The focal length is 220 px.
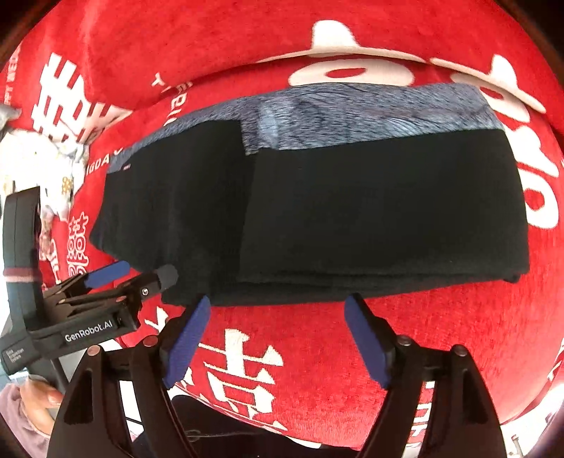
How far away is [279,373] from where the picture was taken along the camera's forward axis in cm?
18.1

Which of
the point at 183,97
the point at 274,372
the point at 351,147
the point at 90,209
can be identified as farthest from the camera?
the point at 90,209

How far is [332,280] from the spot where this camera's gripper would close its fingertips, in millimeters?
50

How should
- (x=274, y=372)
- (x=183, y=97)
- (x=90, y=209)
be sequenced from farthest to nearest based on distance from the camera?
(x=90, y=209), (x=183, y=97), (x=274, y=372)

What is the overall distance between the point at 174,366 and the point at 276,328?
127 mm

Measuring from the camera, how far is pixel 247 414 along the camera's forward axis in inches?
8.12

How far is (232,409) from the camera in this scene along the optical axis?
21.6 centimetres

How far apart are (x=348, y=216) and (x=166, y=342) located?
0.443ft

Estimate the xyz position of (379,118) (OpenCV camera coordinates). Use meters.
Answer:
(0.078, -0.091, 0.133)

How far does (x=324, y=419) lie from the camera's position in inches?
6.49

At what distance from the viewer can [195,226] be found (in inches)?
8.14

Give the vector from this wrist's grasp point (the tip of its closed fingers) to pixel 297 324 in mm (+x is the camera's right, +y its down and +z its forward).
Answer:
(17, 36, 46)

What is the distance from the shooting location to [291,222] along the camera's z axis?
0.539ft

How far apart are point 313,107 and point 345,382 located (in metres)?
0.236

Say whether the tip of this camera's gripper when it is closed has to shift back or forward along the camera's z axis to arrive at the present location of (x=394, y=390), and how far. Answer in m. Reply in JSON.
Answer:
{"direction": "back", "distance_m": 0.083}

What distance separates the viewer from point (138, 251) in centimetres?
26.0

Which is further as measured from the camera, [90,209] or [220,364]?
[90,209]

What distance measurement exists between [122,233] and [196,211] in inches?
7.20

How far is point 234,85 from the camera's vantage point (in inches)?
9.17

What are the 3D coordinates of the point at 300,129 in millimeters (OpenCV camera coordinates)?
(20, -86, 155)

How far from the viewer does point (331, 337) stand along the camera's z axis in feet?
0.540

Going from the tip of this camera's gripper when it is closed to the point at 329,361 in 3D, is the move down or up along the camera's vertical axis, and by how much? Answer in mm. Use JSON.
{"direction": "down", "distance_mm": 70}

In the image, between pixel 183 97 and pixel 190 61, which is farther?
pixel 183 97

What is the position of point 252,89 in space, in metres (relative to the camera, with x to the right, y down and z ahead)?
(-0.029, -0.184, 0.220)

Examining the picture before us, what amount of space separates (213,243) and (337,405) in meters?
0.198

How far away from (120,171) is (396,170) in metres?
0.402

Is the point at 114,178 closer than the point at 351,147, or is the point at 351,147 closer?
the point at 351,147
